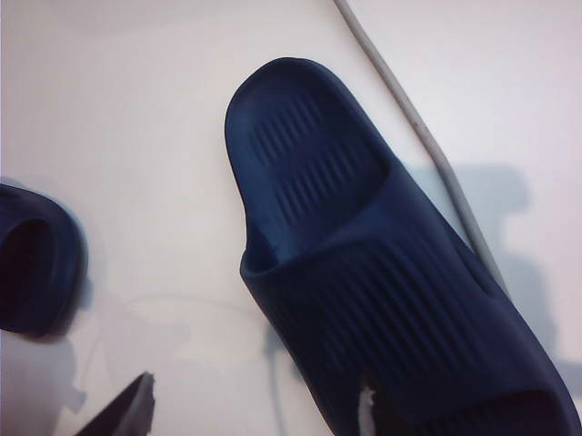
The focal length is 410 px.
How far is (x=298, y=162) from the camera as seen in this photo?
258 mm

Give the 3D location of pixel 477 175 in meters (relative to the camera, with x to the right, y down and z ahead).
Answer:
(0.102, -0.023, 0.234)

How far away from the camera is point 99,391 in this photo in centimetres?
33.3

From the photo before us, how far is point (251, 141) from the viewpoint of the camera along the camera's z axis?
272 millimetres

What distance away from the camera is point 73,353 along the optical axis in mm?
354

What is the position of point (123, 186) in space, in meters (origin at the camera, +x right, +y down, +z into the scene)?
(-0.151, -0.026, 0.363)

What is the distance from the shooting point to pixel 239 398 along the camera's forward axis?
0.28 meters

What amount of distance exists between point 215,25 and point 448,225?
0.26 meters

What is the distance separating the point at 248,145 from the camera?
272 millimetres

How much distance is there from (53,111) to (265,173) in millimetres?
298

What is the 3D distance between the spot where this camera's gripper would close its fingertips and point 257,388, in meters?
0.19

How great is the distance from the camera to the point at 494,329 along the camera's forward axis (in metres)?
0.17

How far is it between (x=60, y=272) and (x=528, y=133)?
0.35 m

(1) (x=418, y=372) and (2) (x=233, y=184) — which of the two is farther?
(2) (x=233, y=184)

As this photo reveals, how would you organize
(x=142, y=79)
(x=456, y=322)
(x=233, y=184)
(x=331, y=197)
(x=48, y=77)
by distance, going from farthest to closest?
1. (x=48, y=77)
2. (x=142, y=79)
3. (x=233, y=184)
4. (x=331, y=197)
5. (x=456, y=322)

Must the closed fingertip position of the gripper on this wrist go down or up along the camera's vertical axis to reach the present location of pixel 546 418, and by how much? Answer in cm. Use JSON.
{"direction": "down", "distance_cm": 4.6}

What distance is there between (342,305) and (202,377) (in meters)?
0.16

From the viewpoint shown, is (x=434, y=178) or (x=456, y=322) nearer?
(x=456, y=322)

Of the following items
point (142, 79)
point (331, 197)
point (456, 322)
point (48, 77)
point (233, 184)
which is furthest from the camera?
point (48, 77)

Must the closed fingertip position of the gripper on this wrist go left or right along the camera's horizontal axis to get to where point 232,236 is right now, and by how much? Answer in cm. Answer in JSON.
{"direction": "left", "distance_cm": 3.8}

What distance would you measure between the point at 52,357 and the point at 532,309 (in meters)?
0.38

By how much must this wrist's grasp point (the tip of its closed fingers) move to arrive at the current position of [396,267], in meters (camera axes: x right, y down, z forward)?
(0.050, -0.016, 0.075)

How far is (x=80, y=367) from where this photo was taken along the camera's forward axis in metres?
0.35

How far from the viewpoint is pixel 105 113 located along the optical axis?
1.289ft

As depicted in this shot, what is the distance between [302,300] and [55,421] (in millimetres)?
295

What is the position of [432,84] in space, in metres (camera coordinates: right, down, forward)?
(0.084, -0.081, 0.255)
